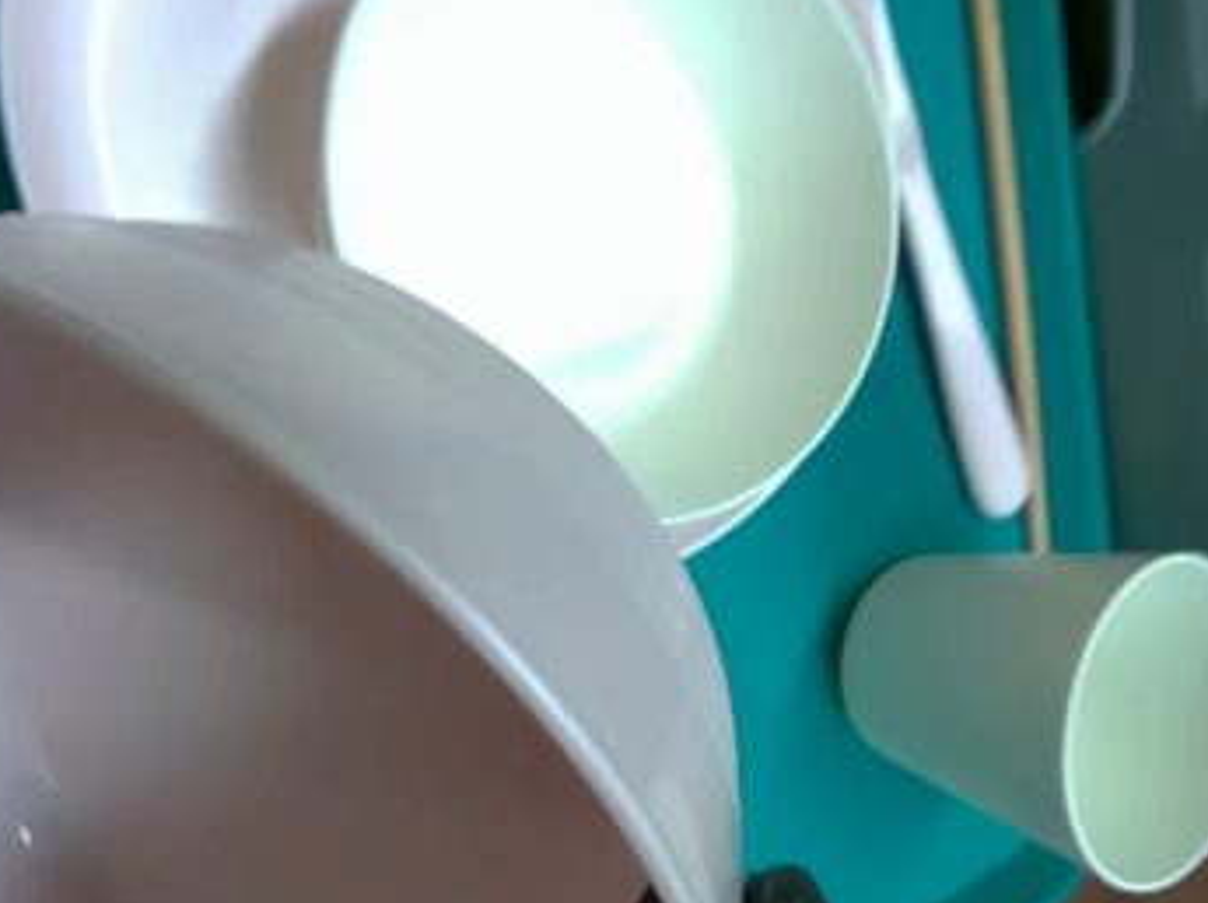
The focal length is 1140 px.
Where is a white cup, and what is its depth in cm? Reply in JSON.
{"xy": [1055, 677], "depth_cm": 23.9}
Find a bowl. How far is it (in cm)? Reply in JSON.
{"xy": [611, 183], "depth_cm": 24.9}
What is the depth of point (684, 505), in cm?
22.2
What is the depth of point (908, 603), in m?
0.289
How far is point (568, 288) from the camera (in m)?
0.246
